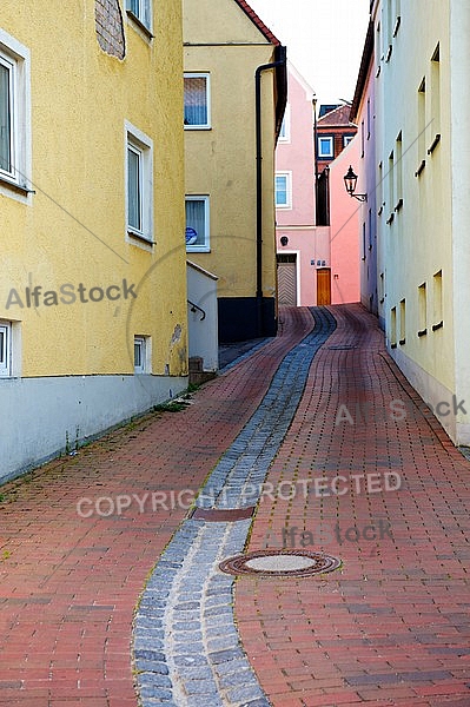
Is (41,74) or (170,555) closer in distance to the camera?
(170,555)

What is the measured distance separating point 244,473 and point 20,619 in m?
5.00

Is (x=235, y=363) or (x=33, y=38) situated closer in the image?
(x=33, y=38)

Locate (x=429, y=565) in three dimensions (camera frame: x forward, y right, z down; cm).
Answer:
(687, 134, 146)

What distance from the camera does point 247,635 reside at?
546cm

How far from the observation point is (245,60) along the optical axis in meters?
25.6

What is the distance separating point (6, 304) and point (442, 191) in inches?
238

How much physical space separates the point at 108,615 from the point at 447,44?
29.2 ft

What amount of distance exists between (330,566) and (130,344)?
7.46 meters

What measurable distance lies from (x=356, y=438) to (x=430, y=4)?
6.12 m

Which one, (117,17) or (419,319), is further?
(419,319)

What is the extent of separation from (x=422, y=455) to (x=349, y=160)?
115 feet

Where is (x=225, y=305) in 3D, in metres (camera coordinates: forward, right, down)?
(26.02, -0.25, -1.25)

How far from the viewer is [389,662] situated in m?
4.93

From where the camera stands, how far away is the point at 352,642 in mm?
5277

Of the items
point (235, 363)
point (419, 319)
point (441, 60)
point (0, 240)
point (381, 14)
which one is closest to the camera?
point (0, 240)

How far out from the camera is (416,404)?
587 inches

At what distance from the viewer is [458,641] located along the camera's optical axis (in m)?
5.23

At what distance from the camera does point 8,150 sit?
33.4 ft

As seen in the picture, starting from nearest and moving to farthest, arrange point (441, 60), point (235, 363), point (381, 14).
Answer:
1. point (441, 60)
2. point (235, 363)
3. point (381, 14)

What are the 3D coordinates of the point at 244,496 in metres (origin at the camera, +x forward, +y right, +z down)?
(9.51, 0.09, 1.37)

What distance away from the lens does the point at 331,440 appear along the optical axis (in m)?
12.3

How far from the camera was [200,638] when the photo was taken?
216 inches
